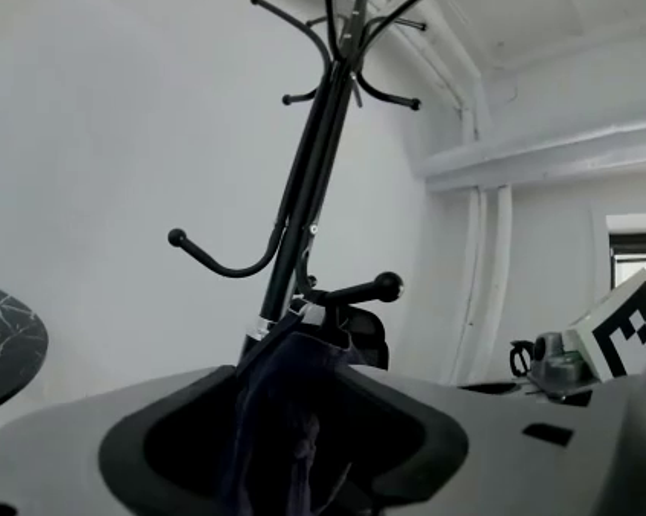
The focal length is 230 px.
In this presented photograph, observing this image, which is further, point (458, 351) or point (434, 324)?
point (434, 324)

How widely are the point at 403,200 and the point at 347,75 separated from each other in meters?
1.281

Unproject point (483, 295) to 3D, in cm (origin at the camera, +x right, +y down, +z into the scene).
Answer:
(97.1, 22.4, 127.7)

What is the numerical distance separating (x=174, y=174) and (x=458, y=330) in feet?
5.449

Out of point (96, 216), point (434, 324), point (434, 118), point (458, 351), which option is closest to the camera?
point (96, 216)

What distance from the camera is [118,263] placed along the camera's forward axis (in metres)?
0.592

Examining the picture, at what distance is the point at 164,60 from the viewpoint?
2.088ft

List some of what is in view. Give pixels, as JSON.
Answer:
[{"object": "knobbed hook", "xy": [365, 292]}, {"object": "cap", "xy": [289, 438]}]

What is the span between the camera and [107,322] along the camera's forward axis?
1.848 ft

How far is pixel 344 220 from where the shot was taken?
1.160 meters

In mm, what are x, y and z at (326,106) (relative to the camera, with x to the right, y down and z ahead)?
(9, -206, 281)

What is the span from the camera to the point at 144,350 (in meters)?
0.631

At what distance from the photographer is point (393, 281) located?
15.8cm

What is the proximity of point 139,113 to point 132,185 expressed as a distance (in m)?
0.294

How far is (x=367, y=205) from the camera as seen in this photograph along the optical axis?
4.128 feet

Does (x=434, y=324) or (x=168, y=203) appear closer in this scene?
(x=168, y=203)

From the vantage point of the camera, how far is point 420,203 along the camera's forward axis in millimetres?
1588

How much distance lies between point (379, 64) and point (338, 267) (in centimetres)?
145.8
